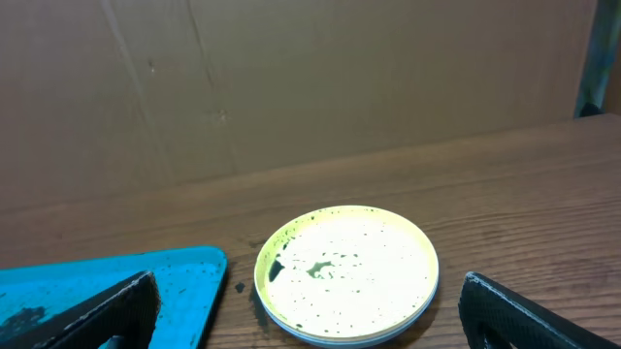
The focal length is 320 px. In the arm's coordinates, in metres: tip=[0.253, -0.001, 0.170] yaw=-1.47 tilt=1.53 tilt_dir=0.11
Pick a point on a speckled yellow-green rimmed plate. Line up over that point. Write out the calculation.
Speckled yellow-green rimmed plate: at (344, 274)
Spot straight below the gripper: below the picture
Gap right in the picture ≈ 0.007 m
Gap up in the picture ≈ 0.175 m
Picture right, in the arm's axes = (cos(yaw), sin(yaw)) = (cos(-1.47), sin(-1.47)) = (0.101, -0.995)
Picture up, in the arm's axes = (-sin(yaw), cos(yaw)) = (0.995, 0.101)
Move = gap right · picture right + gap up · picture up = 0.007 · (0.101, -0.995) + 0.175 · (0.995, 0.101) = (0.175, 0.011) m
Goal = tip + move = (0.253, -0.001) + (0.175, 0.011) = (0.428, 0.010) m
Distance to move = √(0.175² + 0.011²) = 0.175 m
Lined up before moving (within 0.02 m)? 0.175 ≥ 0.02, so no
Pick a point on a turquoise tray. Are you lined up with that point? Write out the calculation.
Turquoise tray: at (182, 281)
Spot straight below the gripper: below the picture
Gap right in the picture ≈ -0.187 m
Gap up in the picture ≈ 0.207 m
Picture right, in the arm's axes = (cos(yaw), sin(yaw)) = (cos(-1.47), sin(-1.47)) = (0.101, -0.995)
Picture up, in the arm's axes = (-sin(yaw), cos(yaw)) = (0.995, 0.101)
Move = gap right · picture right + gap up · picture up = -0.187 · (0.101, -0.995) + 0.207 · (0.995, 0.101) = (0.187, 0.207) m
Goal = tip + move = (0.253, -0.001) + (0.187, 0.207) = (0.440, 0.206) m
Distance to move = √(0.187² + 0.207²) = 0.279 m
Lined up (within 0.02 m)? 0.279 ≥ 0.02, so no
